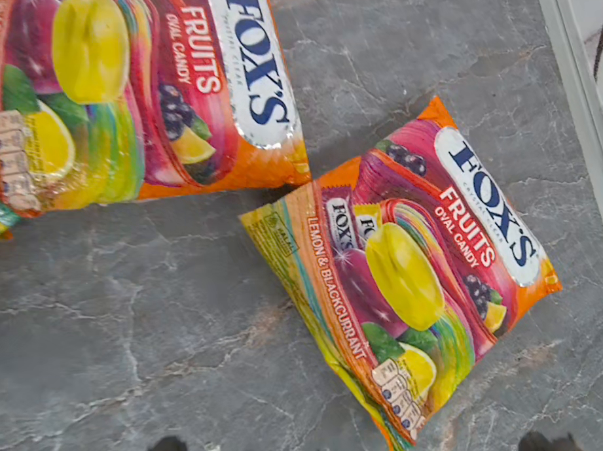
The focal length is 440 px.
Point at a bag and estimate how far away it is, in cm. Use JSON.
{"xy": [400, 249], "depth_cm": 22.9}
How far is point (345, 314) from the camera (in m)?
0.208
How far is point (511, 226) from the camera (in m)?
0.257
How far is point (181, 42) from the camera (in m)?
0.209
